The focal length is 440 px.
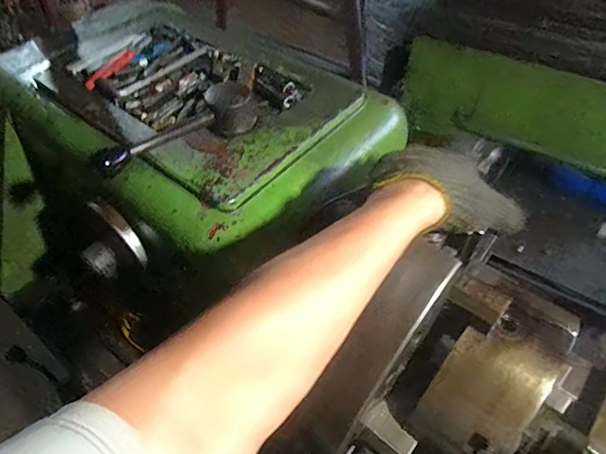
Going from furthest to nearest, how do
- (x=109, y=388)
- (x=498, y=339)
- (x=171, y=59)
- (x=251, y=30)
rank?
(x=251, y=30), (x=171, y=59), (x=498, y=339), (x=109, y=388)

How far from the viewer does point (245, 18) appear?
2241 millimetres

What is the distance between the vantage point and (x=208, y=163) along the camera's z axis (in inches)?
20.93

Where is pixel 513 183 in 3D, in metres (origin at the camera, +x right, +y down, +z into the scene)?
(0.783, -0.163, 1.730)

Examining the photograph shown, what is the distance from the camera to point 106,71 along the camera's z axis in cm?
65.8

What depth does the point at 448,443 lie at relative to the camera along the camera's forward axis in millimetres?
452

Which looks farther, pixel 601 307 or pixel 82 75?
pixel 601 307

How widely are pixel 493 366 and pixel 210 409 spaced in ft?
1.008

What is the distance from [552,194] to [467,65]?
0.590 meters

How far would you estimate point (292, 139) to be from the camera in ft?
1.830

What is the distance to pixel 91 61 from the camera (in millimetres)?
672

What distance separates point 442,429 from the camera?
455mm

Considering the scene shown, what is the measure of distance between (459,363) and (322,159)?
0.911ft

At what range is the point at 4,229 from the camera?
2.573 ft

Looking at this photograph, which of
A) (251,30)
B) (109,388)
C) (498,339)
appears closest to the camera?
(109,388)

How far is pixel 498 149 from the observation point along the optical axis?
1.542 m

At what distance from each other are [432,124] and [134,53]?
1.136 m

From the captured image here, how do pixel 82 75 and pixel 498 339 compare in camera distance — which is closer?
pixel 498 339

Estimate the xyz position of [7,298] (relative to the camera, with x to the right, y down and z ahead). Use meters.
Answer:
(-0.607, 0.147, 0.867)

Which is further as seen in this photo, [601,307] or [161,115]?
[601,307]

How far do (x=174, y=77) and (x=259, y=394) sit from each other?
534 millimetres

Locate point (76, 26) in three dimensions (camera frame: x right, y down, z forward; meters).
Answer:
(-0.436, -0.386, 0.823)
